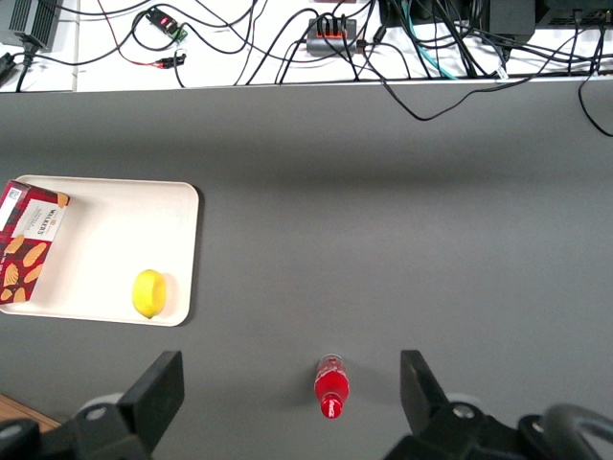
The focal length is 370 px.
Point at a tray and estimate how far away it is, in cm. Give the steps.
Position in the image: (124, 227)
Endpoints: (94, 319), (105, 179)
Apparent span = √((105 − 94)² + (319 − 179)²) = 140 px
Physical span ≈ 27.1 cm
Distance = focal length × physical span ÷ apparent span = 370 × 27.1 ÷ 140 = 71.6 cm
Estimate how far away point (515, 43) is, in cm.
71.1
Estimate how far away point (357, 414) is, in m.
0.646
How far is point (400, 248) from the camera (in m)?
0.680
